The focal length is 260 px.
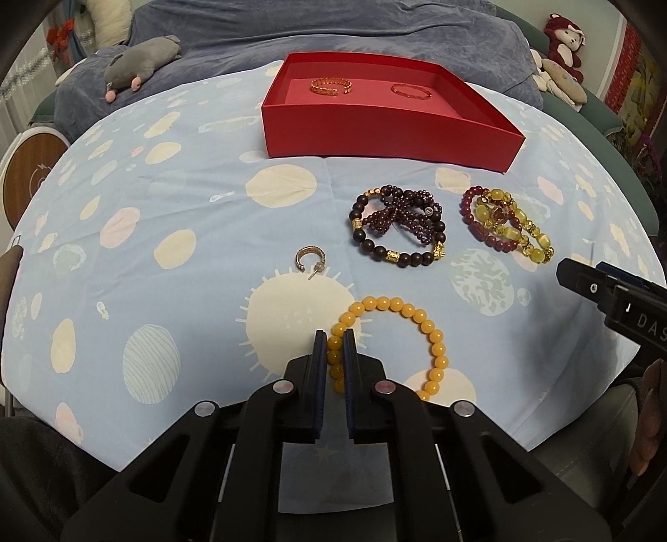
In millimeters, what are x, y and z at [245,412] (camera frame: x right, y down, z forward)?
(-26, 42, 65)

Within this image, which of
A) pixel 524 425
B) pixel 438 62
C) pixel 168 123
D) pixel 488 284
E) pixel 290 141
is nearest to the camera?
pixel 524 425

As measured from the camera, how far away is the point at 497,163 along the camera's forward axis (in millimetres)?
202

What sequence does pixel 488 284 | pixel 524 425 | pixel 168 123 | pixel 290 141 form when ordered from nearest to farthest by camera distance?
pixel 524 425 < pixel 488 284 < pixel 290 141 < pixel 168 123

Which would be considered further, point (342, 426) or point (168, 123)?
point (168, 123)

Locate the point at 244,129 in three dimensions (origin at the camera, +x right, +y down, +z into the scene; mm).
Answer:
(-94, -150, 230)

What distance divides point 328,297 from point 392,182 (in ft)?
0.359

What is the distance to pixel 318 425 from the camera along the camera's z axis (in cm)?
6.8

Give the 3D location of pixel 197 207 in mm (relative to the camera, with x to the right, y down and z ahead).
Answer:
(-104, -49, 172)

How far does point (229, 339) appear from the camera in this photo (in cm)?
12.6

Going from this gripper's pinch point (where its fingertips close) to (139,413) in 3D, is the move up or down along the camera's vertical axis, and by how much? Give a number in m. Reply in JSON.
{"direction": "down", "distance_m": 0.047}

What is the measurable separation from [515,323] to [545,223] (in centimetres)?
13.0

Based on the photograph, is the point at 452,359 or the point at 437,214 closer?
the point at 452,359

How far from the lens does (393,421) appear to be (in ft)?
0.212

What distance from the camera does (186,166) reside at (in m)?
0.199

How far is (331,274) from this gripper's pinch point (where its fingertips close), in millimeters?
37

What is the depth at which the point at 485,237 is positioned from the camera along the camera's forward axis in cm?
16.2

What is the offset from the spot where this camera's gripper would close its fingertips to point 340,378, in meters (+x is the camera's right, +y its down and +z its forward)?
(0.003, 0.017, -0.014)

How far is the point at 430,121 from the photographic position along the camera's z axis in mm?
171

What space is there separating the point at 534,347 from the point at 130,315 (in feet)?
0.868

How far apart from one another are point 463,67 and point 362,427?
117.8 centimetres

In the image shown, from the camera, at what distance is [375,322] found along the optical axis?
0.134 meters

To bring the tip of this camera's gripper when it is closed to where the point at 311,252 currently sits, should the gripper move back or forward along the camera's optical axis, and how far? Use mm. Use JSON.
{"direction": "forward", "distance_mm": 24}

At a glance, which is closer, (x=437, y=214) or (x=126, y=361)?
(x=126, y=361)

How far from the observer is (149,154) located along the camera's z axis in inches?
8.54

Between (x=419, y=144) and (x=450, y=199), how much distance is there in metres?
0.055

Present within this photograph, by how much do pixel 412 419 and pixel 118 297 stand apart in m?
0.188
